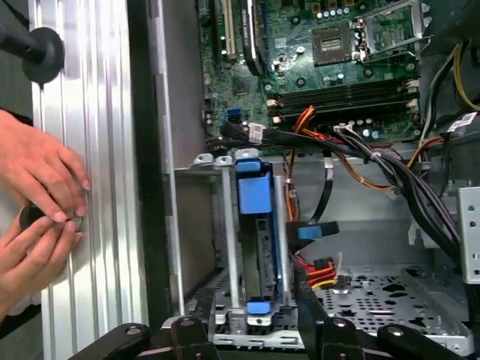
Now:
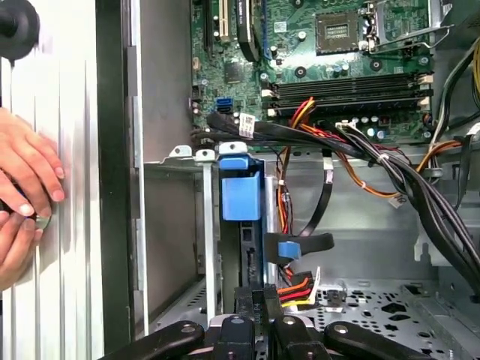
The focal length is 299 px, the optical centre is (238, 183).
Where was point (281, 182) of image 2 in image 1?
[288, 181]
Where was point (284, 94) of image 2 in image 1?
[287, 102]
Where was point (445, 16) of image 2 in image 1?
[425, 28]
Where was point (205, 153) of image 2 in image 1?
[224, 159]
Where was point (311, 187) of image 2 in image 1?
[314, 184]
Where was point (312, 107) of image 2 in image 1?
[312, 114]
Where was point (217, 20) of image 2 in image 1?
[224, 40]
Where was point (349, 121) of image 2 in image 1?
[346, 124]
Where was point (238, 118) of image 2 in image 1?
[247, 126]
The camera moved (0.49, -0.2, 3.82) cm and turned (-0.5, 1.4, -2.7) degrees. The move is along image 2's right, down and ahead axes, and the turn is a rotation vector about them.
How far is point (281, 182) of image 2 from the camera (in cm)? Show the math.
In image 1: (288, 181)
Lens distortion: small
With the camera's turn undone = (288, 181) rotated by (0.5, -1.4, 2.7) degrees = (281, 181)
Shift in y = 181 - 182 = -1 px, too small to triangulate
Depth by eye: about 26.0 cm
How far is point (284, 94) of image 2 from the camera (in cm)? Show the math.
In image 1: (287, 102)
Lens distortion: small
With the camera's turn undone = (287, 102) rotated by (0.5, -1.4, 2.7) degrees = (283, 102)
Shift in y = 102 - 94 = 8 px, too small to triangulate
Depth by eye: about 30.7 cm
